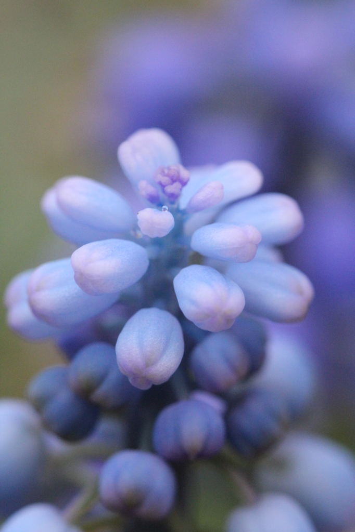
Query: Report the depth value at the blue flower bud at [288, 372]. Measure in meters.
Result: Roughly 0.074 m from the viewpoint.
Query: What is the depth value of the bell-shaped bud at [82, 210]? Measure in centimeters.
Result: The bell-shaped bud at [82, 210] sits about 6.1 cm away.
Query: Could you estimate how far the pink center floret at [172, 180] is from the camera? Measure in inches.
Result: Close to 2.4 in.
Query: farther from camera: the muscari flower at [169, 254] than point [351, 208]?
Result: No
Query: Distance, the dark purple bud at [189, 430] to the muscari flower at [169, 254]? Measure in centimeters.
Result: Best guess: 1.0 cm.
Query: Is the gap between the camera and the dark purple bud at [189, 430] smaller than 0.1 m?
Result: Yes
